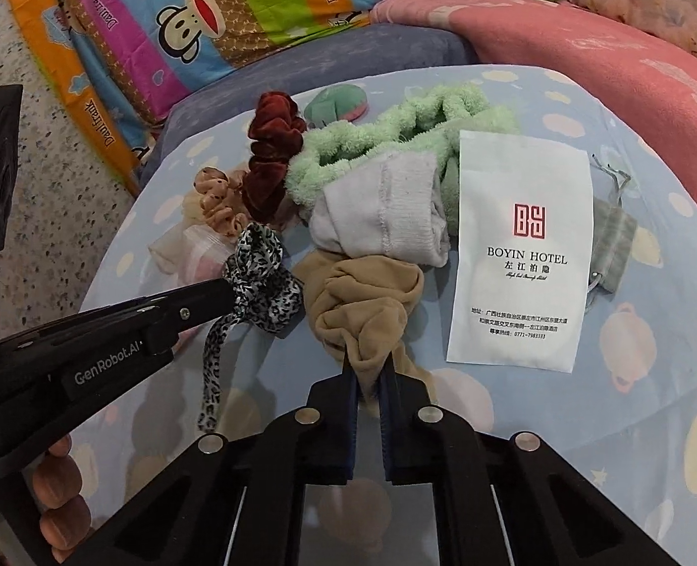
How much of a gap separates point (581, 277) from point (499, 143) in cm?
7.4

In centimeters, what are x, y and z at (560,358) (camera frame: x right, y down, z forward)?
(10.2, 3.7, 12.3)

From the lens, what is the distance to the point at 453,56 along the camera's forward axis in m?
0.536

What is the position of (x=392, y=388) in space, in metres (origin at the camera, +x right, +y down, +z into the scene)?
(0.014, 0.033, 0.095)

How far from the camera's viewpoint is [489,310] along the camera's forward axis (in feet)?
0.438

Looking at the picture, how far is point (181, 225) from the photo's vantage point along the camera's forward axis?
0.202 metres

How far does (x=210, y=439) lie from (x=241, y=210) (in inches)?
5.81

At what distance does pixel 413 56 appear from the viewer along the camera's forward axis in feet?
1.704

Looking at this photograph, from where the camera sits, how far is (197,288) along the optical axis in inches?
5.27

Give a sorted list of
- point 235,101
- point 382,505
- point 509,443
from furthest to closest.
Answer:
point 235,101
point 382,505
point 509,443

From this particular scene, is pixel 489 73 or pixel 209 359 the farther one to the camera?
pixel 489 73

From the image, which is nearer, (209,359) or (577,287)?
(577,287)

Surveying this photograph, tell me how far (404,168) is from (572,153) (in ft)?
0.277

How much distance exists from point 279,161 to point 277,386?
0.419 ft

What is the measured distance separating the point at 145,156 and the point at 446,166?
964 mm

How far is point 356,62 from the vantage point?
51.3 cm

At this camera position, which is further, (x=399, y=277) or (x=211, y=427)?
(x=211, y=427)

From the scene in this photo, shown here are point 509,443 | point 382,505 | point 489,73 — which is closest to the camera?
point 509,443

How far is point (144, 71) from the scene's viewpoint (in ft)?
1.833

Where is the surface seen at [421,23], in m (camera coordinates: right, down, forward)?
(0.173, -0.664, 0.580)

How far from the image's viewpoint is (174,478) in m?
0.054

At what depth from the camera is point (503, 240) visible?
127mm

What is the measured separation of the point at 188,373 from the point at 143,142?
0.902 m
